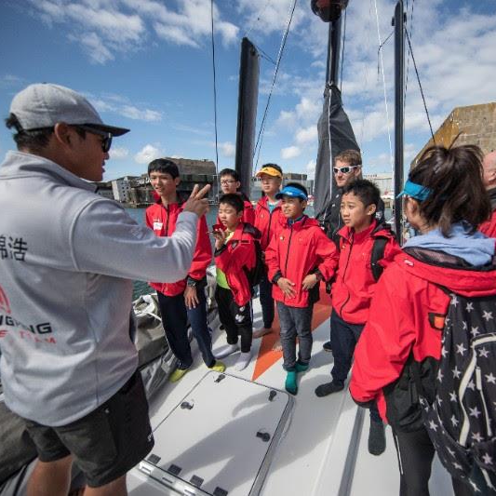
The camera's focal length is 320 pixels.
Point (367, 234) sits 1.616 m from the camera.
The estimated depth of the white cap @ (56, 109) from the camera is 0.832 m.
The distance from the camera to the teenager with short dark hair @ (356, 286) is 1.629 m.
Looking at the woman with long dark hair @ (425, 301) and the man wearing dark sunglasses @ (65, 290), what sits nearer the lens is the man wearing dark sunglasses.
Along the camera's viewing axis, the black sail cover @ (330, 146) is 2.861 m out.
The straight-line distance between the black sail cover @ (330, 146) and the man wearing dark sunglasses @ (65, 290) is 2.496 m.
